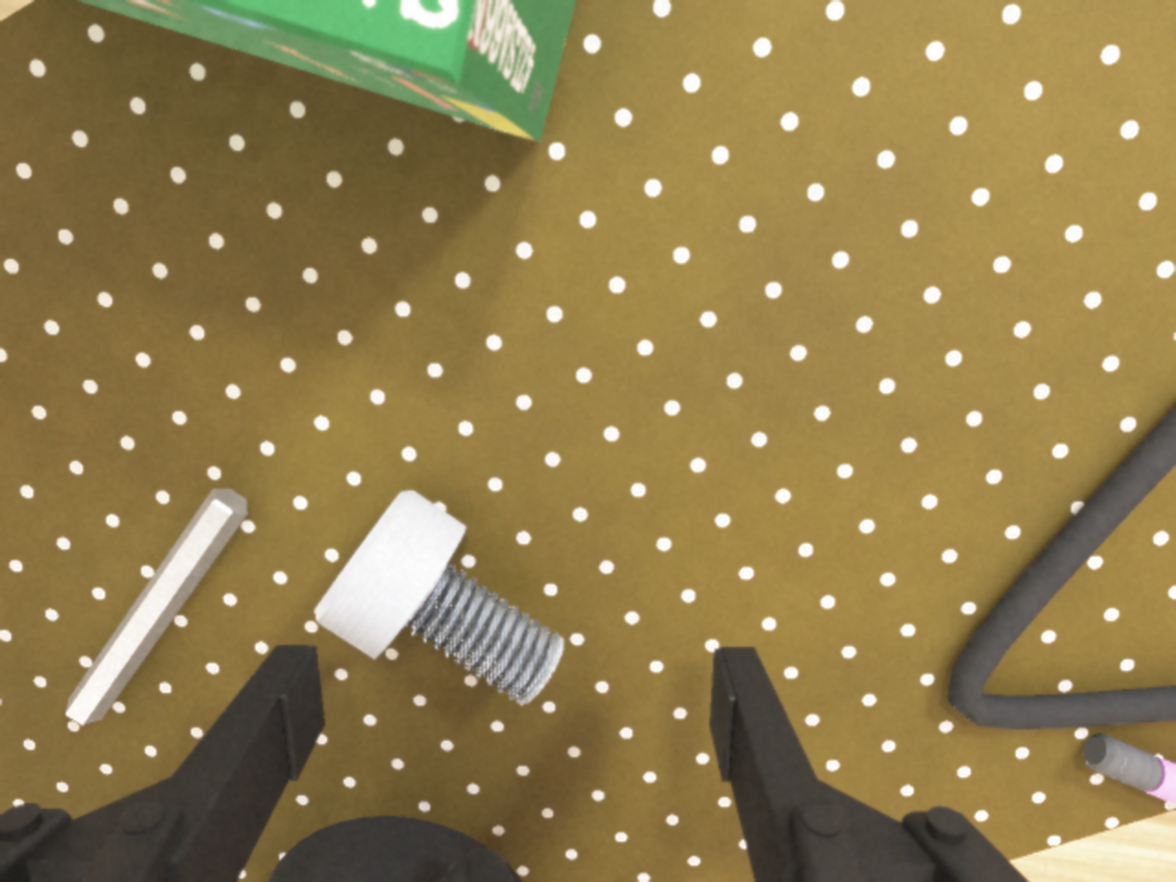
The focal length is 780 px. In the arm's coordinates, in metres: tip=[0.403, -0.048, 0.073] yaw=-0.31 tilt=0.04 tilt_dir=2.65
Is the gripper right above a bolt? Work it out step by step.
Bolt: pixel (445, 610)
Spot straight below the gripper: (527, 637)
Error right in the image ≈ -0.015 m
Error up in the image ≈ 0.008 m
Image right, in the arm's axes = (cos(yaw), sin(yaw)) = (cos(-0.31), sin(-0.31)) = (0.952, -0.305)
Image up, in the arm's axes = (-sin(yaw), cos(yaw)) = (0.305, 0.952)
Move = error right × image right + error up × image up = -0.015 × (0.952, -0.305) + 0.008 × (0.305, 0.952) = (-0.012, 0.012) m
New position = tip + move = (0.403, -0.048) + (-0.012, 0.012) = (0.391, -0.036) m
Length of the move = √((-0.012)² + 0.012²) = 0.017 m
Lined up (within 0.02 m)? 0.017 < 0.02, so yes
